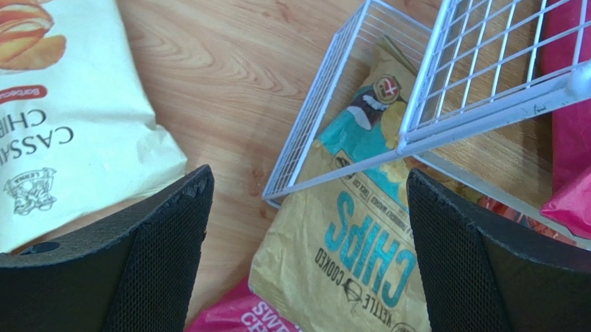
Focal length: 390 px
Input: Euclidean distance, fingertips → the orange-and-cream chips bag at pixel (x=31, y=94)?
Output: About 21.4 centimeters
